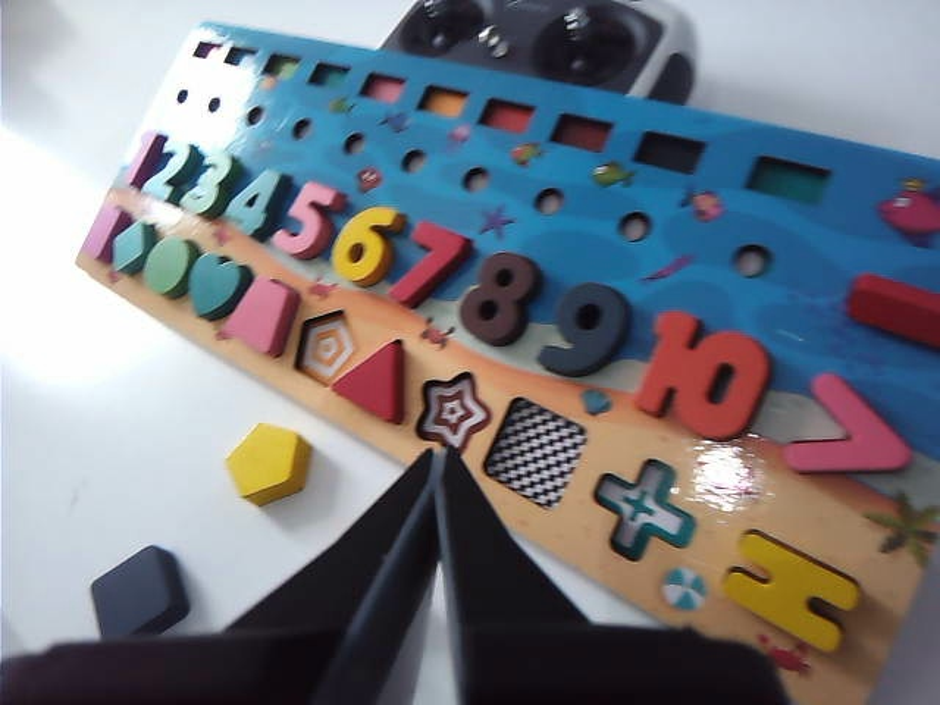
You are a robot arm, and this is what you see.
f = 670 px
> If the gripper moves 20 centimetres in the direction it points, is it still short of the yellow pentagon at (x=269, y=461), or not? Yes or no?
no
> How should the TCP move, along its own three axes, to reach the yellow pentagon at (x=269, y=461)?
8.1 centimetres to the left, then 8.4 centimetres down, then 12.9 centimetres forward
